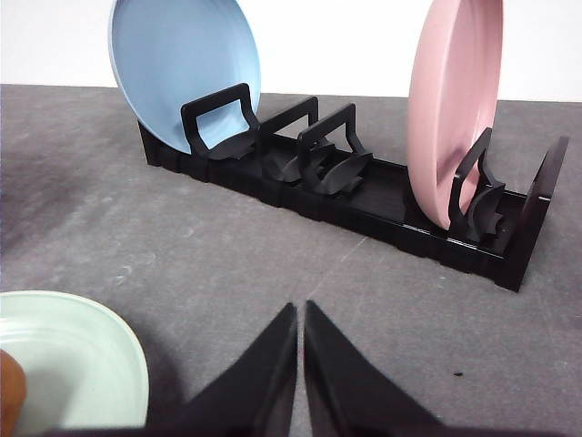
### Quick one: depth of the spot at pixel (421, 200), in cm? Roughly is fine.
29 cm

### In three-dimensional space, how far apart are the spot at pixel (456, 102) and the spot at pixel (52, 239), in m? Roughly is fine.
0.38 m

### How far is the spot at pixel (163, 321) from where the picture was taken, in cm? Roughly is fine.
28 cm

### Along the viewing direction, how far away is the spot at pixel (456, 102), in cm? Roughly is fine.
37 cm

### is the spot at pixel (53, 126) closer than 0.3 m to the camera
no

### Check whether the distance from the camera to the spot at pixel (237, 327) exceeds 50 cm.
no

